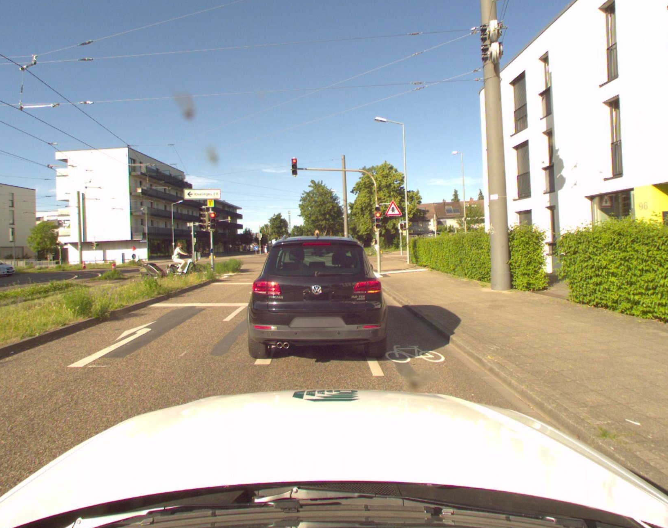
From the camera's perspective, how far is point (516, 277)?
11.0m

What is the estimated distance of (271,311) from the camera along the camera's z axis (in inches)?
192

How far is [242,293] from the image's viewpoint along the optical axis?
1249 cm

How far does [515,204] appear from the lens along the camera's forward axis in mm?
17673

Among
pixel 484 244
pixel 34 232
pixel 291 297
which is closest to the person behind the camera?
pixel 291 297

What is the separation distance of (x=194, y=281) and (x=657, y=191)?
1459cm

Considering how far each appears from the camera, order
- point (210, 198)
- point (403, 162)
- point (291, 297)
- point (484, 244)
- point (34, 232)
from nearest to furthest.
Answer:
point (291, 297), point (484, 244), point (210, 198), point (403, 162), point (34, 232)

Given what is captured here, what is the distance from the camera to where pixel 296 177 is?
19.5 meters

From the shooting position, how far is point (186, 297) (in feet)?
37.6

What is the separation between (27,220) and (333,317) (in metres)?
82.8

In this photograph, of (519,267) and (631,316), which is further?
(519,267)

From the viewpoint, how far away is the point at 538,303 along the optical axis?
8471mm

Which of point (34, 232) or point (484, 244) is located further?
point (34, 232)

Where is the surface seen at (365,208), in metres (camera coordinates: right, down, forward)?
(4.03, -7.21, 51.62)

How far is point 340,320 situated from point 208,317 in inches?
180

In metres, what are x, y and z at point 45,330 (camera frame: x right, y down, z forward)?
(-4.93, 1.10, 6.64)

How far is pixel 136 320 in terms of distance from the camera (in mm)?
8078

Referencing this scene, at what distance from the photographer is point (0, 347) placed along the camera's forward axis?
5.59 m

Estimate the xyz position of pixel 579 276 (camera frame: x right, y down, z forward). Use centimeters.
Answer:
(498, 22, 829)

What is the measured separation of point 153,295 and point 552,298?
1001cm

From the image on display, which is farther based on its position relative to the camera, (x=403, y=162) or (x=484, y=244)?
(x=403, y=162)

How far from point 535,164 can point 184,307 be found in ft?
46.4

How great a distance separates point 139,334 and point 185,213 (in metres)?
74.4
